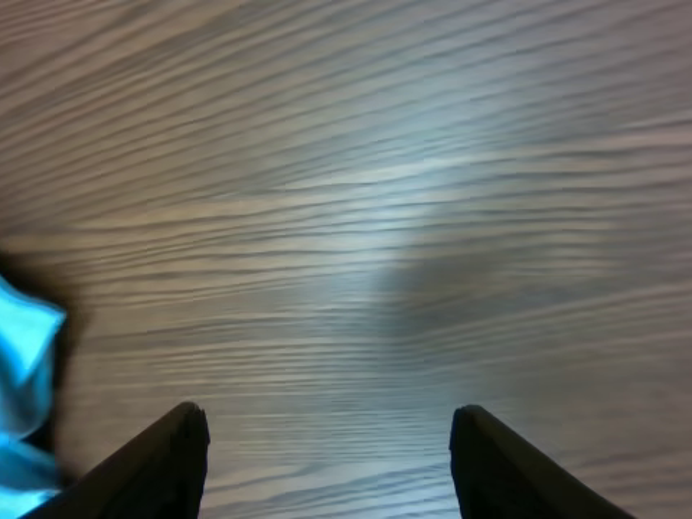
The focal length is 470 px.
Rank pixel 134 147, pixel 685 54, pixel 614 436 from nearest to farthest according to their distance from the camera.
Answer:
pixel 685 54 < pixel 614 436 < pixel 134 147

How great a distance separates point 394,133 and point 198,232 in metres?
0.13

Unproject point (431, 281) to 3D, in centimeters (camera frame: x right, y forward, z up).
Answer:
(4.6, 25.3, -1.2)

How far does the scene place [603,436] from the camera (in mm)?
246

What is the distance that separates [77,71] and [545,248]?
0.29 meters

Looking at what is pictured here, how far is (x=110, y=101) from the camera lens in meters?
0.27

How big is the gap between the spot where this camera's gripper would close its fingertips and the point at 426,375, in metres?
0.17

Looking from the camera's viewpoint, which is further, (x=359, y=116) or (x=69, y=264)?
(x=69, y=264)

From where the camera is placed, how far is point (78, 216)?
0.28 meters

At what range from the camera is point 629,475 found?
0.805 ft

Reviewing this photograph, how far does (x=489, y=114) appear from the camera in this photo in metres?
0.24

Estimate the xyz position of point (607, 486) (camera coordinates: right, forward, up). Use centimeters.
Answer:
(13.6, 24.8, -11.8)

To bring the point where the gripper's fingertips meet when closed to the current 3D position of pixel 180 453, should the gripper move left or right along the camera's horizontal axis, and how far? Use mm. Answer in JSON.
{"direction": "left", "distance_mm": 24}

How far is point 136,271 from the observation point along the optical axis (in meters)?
0.28

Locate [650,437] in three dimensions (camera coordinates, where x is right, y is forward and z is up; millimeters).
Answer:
(155, 242, -90)

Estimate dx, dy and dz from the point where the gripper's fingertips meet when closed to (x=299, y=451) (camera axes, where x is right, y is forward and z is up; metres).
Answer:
(-0.024, 0.180, -0.079)

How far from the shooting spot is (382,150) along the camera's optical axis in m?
0.25

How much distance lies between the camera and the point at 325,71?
0.828 ft

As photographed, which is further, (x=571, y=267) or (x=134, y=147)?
(x=134, y=147)

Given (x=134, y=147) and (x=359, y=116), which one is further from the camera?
(x=134, y=147)

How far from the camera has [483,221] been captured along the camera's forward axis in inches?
9.69

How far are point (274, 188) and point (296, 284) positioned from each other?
0.184 ft

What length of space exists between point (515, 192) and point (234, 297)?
0.542 feet

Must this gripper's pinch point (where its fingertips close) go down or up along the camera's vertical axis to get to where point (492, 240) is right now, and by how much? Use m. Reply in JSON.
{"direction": "up", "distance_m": 0.045}

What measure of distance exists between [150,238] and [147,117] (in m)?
0.07

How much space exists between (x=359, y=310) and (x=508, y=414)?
0.10 meters

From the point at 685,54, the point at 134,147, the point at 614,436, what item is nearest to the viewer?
the point at 685,54
